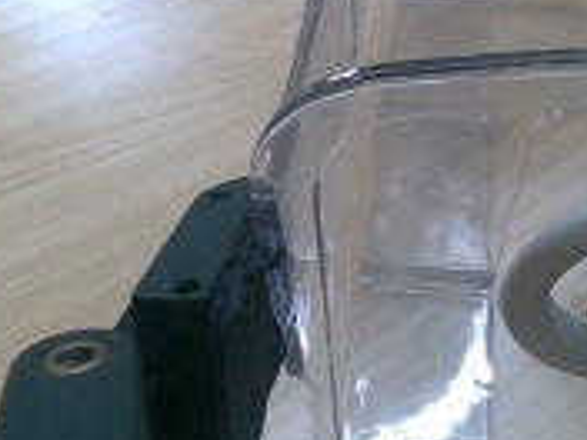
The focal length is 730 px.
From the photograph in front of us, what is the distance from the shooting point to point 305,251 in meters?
0.100

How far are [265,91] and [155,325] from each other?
0.717ft

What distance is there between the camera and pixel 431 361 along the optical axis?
20.3 centimetres

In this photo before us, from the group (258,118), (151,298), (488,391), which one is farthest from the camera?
(258,118)

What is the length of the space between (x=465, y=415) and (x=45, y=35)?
0.236 m

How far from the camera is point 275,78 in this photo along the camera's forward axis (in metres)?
0.294

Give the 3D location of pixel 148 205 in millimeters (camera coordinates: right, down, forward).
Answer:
(-48, -5, 256)

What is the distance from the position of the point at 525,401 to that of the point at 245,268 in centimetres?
13.5

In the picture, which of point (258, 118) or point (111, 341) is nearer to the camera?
point (111, 341)

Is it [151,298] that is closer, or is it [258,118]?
[151,298]

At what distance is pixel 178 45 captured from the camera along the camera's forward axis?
31.1 cm

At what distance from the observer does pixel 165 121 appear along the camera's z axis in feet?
0.927

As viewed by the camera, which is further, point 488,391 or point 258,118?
point 258,118

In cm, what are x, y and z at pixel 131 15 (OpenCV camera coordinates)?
(-6.8, -8.8, 32.7)

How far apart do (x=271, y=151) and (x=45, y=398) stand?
0.040 metres

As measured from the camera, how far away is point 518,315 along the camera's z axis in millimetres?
99

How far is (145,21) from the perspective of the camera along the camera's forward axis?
1.063ft

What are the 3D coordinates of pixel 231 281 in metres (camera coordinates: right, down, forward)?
(-0.007, 0.007, 0.085)

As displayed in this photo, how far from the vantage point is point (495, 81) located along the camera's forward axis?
8.4 cm

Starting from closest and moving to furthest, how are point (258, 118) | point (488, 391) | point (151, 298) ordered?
1. point (151, 298)
2. point (488, 391)
3. point (258, 118)

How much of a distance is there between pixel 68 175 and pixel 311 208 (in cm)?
18.9

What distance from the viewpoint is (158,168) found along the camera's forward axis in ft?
0.875

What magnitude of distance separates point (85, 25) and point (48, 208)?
102 mm
